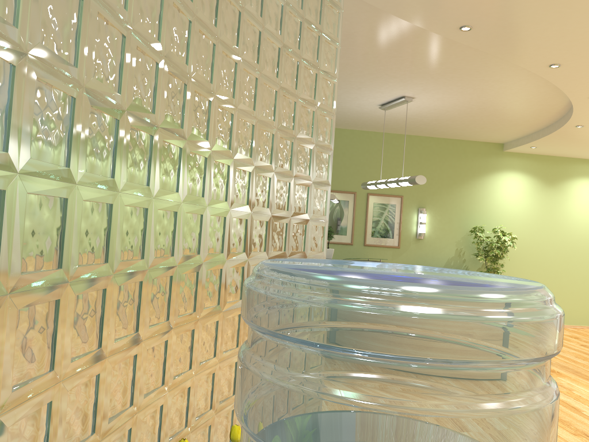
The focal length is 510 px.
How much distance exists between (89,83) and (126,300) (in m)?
0.55

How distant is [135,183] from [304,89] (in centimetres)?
148

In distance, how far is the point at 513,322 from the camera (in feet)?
1.23

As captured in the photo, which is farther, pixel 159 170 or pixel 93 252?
pixel 159 170

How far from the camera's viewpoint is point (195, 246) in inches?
68.7

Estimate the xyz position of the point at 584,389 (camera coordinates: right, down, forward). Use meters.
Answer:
(3.21, 1.87, 5.65)

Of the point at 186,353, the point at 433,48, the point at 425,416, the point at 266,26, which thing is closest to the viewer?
the point at 425,416

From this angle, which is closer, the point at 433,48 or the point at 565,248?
the point at 433,48

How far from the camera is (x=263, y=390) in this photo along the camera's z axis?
423 millimetres

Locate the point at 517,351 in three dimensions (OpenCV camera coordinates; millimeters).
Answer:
(165, 97, 378)

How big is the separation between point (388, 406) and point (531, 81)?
6.58m

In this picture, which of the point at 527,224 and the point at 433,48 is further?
the point at 527,224

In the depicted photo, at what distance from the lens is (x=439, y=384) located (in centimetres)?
37

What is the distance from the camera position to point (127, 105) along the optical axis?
4.09ft

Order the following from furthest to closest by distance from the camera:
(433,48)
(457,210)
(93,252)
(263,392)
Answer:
1. (457,210)
2. (433,48)
3. (93,252)
4. (263,392)

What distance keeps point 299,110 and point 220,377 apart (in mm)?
1331

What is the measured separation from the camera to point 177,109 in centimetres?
155

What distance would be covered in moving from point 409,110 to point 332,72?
534 cm

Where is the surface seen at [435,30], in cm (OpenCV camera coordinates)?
(123, -165, 443)

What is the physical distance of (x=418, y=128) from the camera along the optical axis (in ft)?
29.9

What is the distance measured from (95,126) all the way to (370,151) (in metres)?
8.79

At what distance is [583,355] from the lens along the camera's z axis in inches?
295

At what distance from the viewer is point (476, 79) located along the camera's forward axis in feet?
20.2
